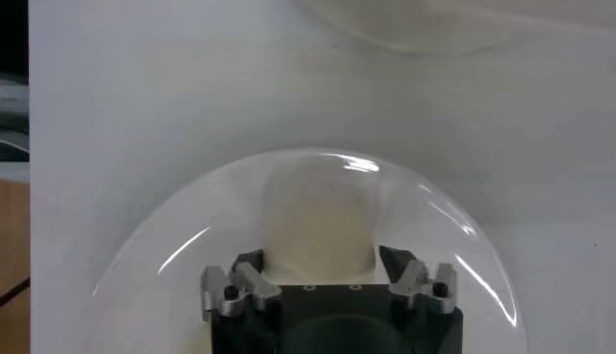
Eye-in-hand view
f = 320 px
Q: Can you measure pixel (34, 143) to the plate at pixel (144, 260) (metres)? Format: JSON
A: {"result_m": 0.117}
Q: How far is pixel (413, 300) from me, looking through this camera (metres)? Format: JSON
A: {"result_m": 0.150}
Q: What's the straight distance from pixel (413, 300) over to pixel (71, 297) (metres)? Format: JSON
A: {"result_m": 0.235}
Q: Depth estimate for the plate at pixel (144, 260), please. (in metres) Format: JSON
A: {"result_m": 0.212}
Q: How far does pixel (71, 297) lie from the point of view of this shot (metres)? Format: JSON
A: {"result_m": 0.226}
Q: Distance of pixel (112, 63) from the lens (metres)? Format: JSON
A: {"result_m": 0.226}
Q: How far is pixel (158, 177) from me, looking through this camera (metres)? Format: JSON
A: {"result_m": 0.230}
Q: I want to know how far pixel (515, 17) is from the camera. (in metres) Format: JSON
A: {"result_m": 0.251}
